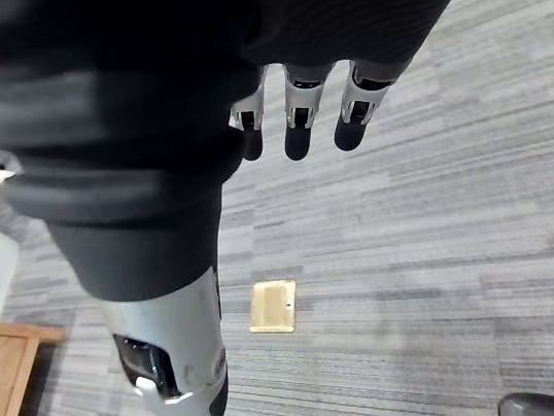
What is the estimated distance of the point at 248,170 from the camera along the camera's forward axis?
0.92m

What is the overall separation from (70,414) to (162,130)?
3.796ft

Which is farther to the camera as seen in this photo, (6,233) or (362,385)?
(6,233)

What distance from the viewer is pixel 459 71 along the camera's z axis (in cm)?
73.8

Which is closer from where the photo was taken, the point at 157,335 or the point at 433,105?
the point at 157,335

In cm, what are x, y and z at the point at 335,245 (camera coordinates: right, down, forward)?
(12.9, 8.4, 70.1)

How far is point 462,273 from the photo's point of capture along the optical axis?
22.82 inches

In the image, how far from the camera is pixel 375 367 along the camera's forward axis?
0.58 metres

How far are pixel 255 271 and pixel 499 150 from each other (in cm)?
57.0

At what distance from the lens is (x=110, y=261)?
60 mm

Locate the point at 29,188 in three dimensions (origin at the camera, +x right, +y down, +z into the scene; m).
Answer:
(-0.045, -0.003, 0.053)

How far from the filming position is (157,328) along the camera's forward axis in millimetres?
67

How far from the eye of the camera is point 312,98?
144mm

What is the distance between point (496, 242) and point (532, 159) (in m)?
0.17

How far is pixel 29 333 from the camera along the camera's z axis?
955 millimetres

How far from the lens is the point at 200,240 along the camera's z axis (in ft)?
0.22

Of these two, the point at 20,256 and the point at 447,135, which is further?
the point at 20,256

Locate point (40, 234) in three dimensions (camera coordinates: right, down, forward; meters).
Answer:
(-1.113, 0.123, 1.386)

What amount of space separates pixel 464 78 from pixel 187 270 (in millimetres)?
846

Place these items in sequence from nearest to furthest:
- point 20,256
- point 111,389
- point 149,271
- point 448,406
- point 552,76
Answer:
point 149,271 < point 448,406 < point 552,76 < point 111,389 < point 20,256

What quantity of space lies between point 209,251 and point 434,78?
2.786ft

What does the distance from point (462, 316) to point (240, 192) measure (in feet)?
1.95

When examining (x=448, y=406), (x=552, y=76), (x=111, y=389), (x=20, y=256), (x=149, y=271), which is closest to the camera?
(x=149, y=271)
